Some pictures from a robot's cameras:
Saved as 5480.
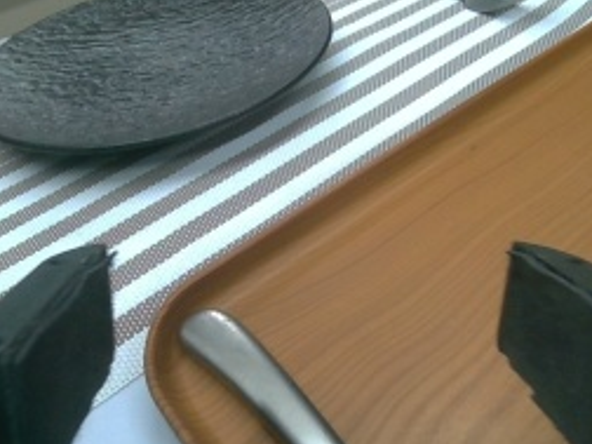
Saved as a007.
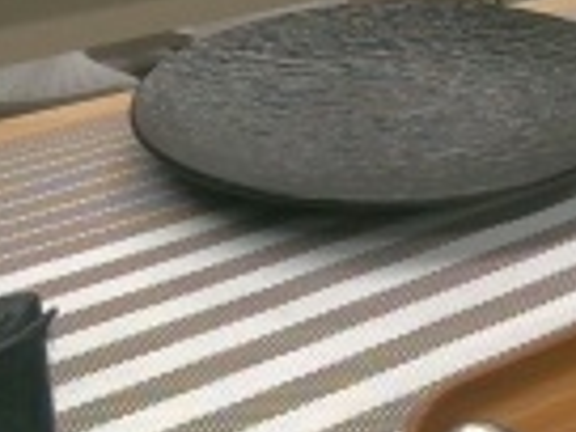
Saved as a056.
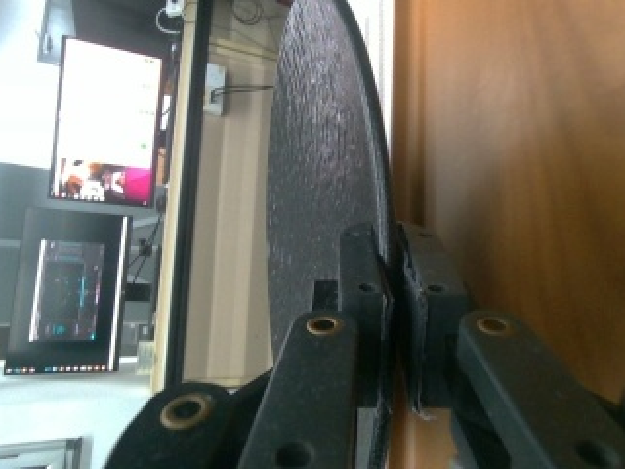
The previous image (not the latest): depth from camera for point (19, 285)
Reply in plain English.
0.303 m or so.
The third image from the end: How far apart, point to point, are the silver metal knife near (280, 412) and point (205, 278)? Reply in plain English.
They're about 0.053 m apart.
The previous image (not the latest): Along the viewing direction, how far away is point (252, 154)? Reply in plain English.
Somewhere near 0.349 m.
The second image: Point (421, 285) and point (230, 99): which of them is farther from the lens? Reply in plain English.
The farther one is point (230, 99).
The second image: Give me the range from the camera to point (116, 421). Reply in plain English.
I'd say 0.240 m.
